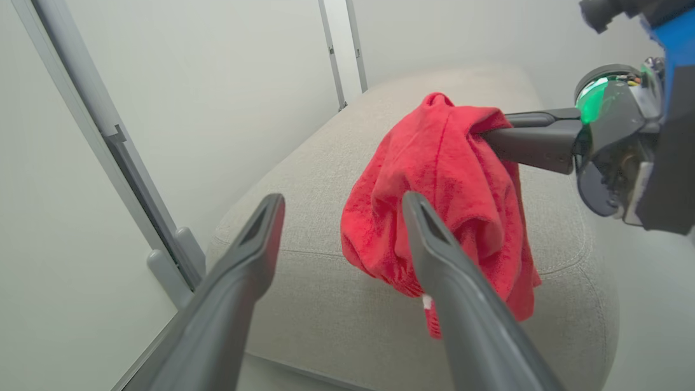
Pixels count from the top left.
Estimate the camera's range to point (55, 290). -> Roughly 504 mm.
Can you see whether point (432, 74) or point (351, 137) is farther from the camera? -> Point (432, 74).
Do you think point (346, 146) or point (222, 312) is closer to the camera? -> Point (222, 312).
